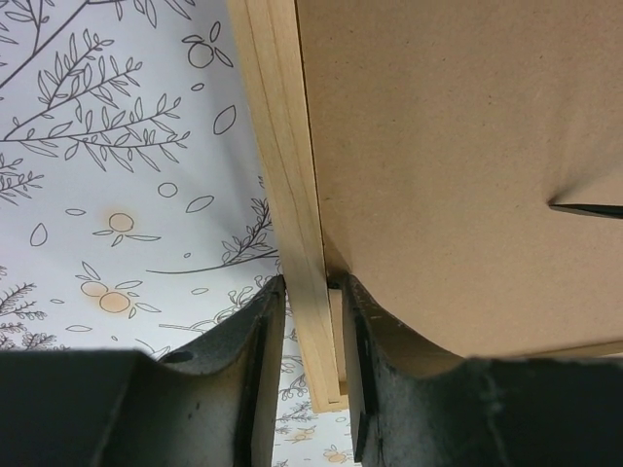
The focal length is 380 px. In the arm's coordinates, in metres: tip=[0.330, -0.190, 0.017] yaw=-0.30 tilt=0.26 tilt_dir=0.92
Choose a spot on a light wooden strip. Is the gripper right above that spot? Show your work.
Light wooden strip: pixel (263, 23)
Going straight down, the gripper lands at: (312, 284)
Offset right in the image: about -0.011 m
Offset up in the image: about 0.091 m
Image right, in the arm's axes = (cos(yaw), sin(yaw)) = (cos(-0.30), sin(-0.30)) = (0.955, -0.296)
Image up, in the arm's axes = (-sin(yaw), cos(yaw)) = (0.296, 0.955)
Move = offset right * image right + offset up * image up = -0.011 * (0.955, -0.296) + 0.091 * (0.296, 0.955) = (0.016, 0.090) m
Target = tip + move = (0.330, -0.190) + (0.016, 0.090) = (0.346, -0.100) m
Distance to move = sqrt(0.016^2 + 0.090^2) = 0.091 m
Lined up (within 0.02 m)? 0.091 >= 0.02, so no
